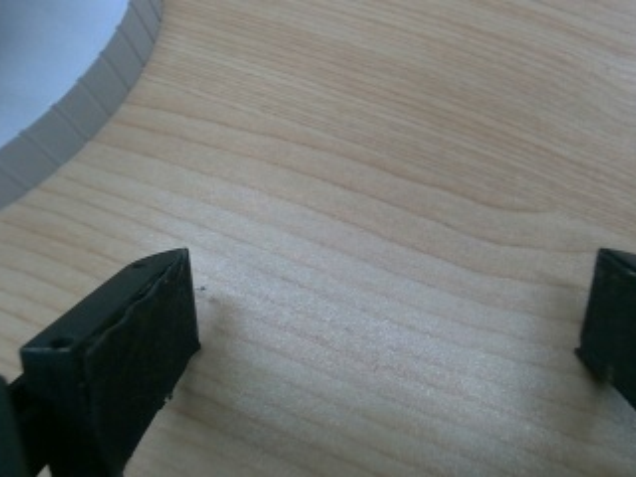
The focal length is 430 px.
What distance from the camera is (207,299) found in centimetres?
10.6

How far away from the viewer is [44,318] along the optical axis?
0.354 ft

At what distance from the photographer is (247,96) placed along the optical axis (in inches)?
5.14

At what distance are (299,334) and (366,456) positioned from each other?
29mm

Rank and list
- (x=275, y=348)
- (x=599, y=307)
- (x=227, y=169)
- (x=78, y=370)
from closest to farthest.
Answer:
(x=78, y=370)
(x=599, y=307)
(x=275, y=348)
(x=227, y=169)

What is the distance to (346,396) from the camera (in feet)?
0.308

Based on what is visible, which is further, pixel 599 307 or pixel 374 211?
pixel 374 211

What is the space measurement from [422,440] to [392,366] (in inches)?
0.63

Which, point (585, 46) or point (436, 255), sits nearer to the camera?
point (436, 255)

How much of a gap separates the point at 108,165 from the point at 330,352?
0.081m

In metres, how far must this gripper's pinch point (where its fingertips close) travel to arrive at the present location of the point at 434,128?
0.042

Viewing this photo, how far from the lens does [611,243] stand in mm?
101

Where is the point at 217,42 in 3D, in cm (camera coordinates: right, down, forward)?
(-3.2, -6.3, 14.1)

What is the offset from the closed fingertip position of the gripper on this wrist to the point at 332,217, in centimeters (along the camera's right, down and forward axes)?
(-1.4, -1.2, 0.0)

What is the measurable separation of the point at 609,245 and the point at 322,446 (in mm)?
83

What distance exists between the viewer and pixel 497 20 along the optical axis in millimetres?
135

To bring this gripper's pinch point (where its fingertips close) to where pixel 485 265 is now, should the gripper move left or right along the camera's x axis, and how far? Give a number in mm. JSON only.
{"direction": "right", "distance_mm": 23}

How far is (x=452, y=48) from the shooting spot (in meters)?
0.131

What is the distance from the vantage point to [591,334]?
87 mm

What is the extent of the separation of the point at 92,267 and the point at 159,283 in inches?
1.88

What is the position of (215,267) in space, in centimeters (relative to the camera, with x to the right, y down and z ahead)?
(-2.5, 0.7, 10.9)

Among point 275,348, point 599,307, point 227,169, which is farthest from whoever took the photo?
point 227,169

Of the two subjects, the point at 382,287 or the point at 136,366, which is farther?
the point at 382,287

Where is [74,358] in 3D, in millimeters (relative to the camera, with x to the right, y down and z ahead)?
(-30, 15, 56)

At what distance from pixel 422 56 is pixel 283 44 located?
0.044 metres

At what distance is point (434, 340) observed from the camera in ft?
0.317

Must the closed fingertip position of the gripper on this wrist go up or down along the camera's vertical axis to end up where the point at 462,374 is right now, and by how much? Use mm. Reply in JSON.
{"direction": "down", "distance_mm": 24}
